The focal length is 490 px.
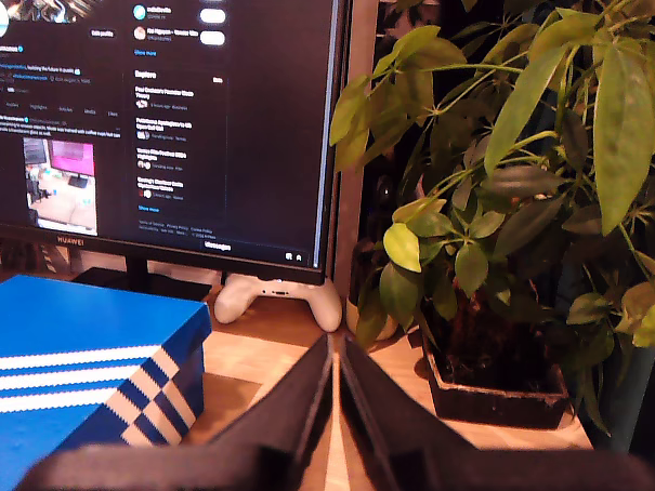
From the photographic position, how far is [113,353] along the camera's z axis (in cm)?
35.9

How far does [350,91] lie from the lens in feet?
1.440

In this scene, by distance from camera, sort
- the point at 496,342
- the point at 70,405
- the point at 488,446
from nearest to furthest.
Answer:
the point at 70,405 < the point at 488,446 < the point at 496,342

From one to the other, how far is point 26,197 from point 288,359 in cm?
33.4

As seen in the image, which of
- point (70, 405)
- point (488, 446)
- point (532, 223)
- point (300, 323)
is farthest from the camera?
point (300, 323)

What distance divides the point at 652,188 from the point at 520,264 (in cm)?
11.3

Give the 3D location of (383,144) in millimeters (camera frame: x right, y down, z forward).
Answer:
(60, -108, 523)

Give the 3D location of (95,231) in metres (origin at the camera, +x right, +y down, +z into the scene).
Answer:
(-0.246, -0.014, 0.525)

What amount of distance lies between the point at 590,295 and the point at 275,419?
1.282 feet

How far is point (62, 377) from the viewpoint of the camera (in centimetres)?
33.2

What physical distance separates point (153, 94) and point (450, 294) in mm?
341

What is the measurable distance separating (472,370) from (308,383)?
46.6 centimetres

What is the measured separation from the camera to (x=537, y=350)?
1.759 feet

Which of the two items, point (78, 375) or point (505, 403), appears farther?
point (505, 403)

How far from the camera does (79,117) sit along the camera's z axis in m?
0.491

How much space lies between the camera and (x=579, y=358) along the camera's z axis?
1.388 feet

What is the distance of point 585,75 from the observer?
41.0 centimetres

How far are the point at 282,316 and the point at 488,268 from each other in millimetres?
297

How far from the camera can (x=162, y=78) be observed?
1.512 ft

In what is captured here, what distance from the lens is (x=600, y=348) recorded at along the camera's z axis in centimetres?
40.8

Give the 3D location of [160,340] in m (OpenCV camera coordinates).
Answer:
(-0.126, 0.072, 0.374)

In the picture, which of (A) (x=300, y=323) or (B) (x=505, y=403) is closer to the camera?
(B) (x=505, y=403)
